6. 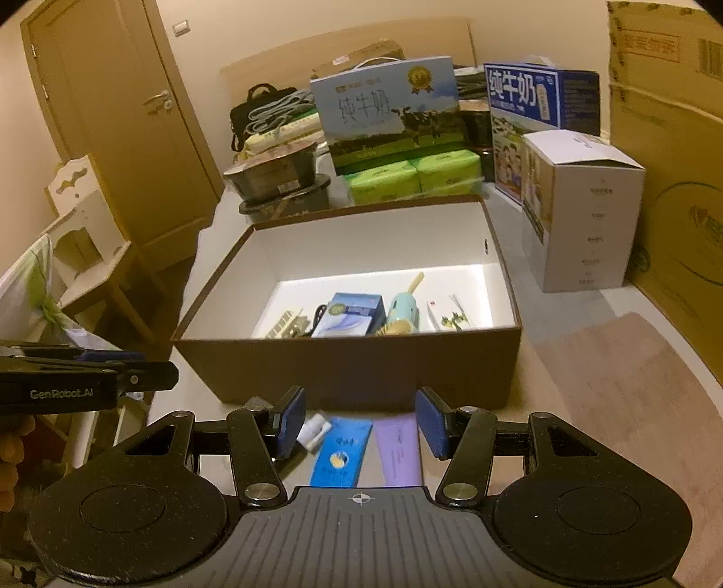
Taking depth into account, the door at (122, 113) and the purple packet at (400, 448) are 205.3 cm apart.
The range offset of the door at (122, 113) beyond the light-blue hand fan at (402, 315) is 86.5 cm.
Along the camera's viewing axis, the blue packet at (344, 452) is 31.1 cm out.
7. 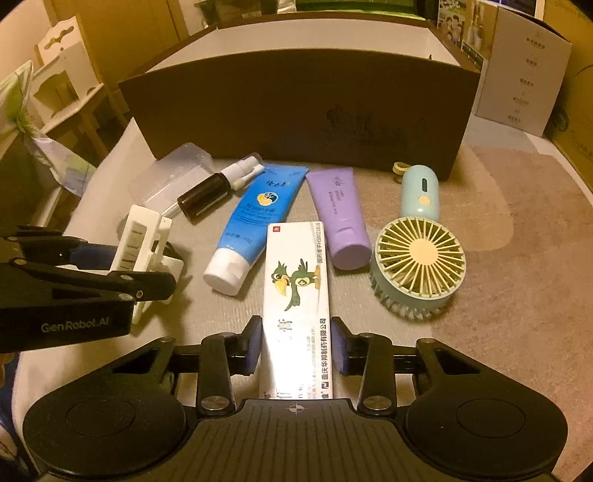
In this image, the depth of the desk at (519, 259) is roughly 18.3 cm.
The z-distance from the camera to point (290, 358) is 12.7 cm.
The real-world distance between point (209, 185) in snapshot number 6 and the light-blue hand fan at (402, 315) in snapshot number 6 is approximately 173.8 cm.
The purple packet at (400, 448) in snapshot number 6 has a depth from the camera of 29.0 cm.
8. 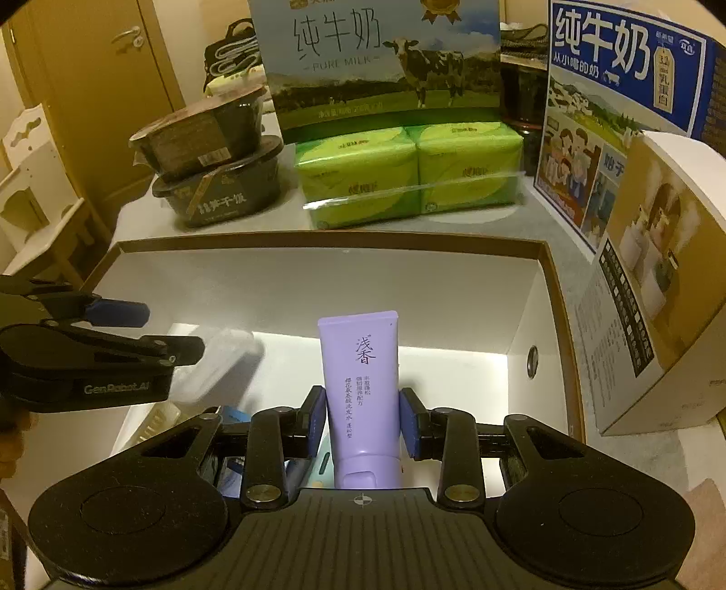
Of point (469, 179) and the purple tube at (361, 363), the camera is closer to the purple tube at (361, 363).
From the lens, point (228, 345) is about 30.2 cm away.
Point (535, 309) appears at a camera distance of 18.4 cm.
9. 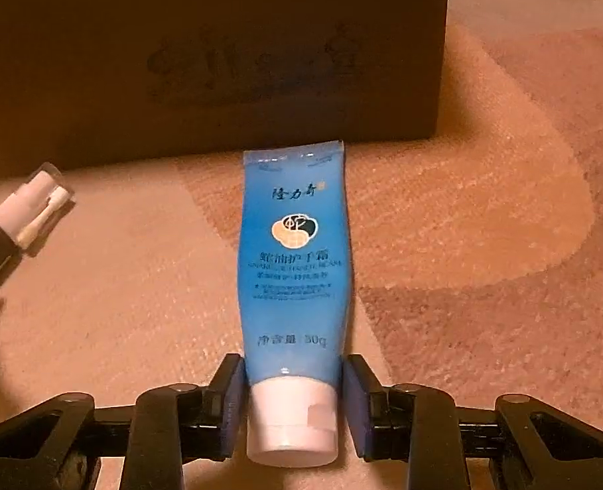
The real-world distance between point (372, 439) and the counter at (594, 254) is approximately 14.1 cm.
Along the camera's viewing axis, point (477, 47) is 26.3 cm out.
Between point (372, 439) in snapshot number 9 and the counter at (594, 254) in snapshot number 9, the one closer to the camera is point (372, 439) in snapshot number 9.
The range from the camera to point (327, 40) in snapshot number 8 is 27.3 cm.
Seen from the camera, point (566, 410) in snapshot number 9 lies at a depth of 14.9 cm.
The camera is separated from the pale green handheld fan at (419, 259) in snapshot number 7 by 15.9 cm.
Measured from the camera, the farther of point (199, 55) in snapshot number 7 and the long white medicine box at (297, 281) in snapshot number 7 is point (199, 55) in snapshot number 7.
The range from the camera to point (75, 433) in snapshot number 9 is 7.4 cm.
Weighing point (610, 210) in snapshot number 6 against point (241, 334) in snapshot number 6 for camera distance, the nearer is point (610, 210) in snapshot number 6.
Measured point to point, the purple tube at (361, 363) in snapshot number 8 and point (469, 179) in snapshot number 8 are 30.0 cm apart.
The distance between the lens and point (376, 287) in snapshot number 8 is 22.6 cm.
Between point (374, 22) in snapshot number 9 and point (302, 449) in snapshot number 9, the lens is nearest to point (302, 449) in snapshot number 9.
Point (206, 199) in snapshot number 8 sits 41.6 cm from the camera.
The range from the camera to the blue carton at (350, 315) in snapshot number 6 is 40.4 cm.
